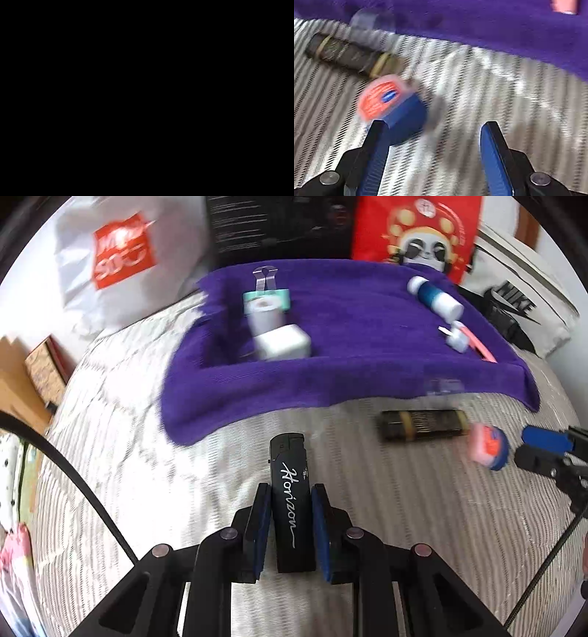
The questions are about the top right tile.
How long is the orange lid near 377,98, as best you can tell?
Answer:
Approximately 3.2 cm.
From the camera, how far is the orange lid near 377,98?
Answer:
Roughly 14.7 cm.
